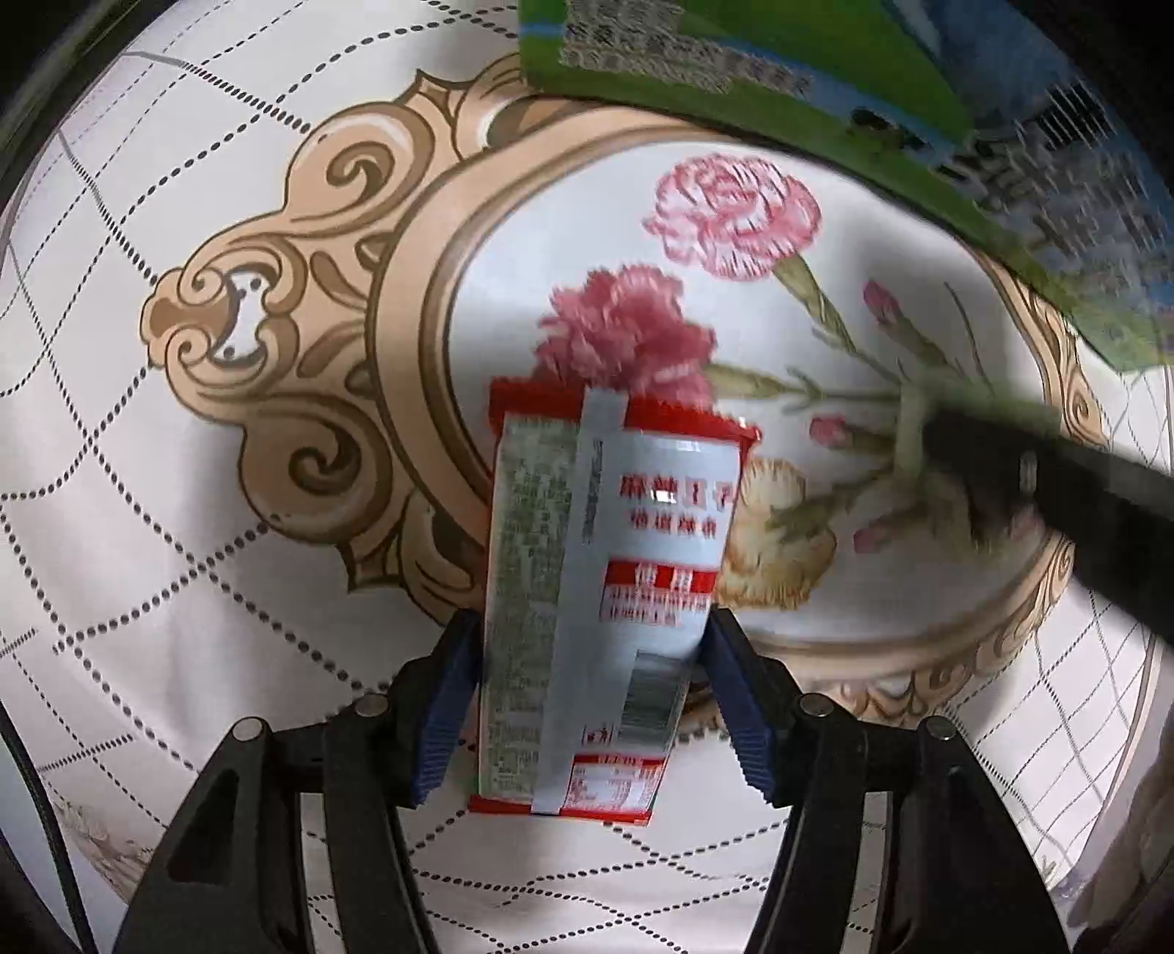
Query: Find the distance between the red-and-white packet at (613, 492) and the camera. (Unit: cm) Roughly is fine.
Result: 10 centimetres
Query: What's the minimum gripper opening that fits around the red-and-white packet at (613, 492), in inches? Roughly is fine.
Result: 2 inches
